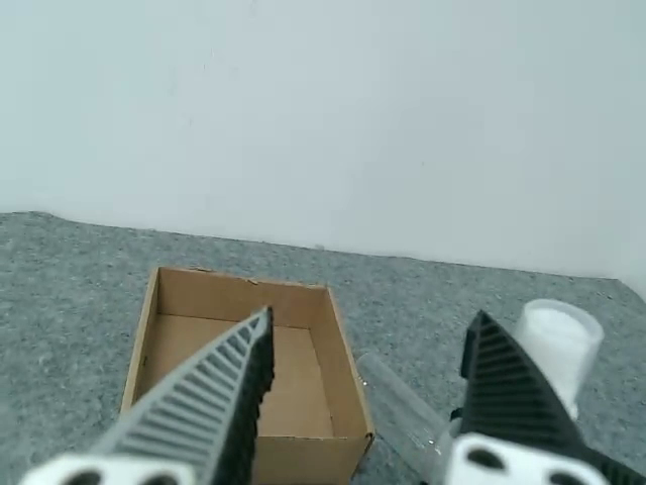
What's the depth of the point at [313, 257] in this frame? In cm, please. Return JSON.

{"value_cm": 61.6}

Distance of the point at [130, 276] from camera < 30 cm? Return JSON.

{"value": false}

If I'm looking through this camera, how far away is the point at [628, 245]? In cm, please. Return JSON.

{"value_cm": 74.8}

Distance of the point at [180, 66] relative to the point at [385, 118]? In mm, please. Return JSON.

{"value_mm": 244}

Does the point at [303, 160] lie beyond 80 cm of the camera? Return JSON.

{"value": false}

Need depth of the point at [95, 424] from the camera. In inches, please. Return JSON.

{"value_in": 13.2}

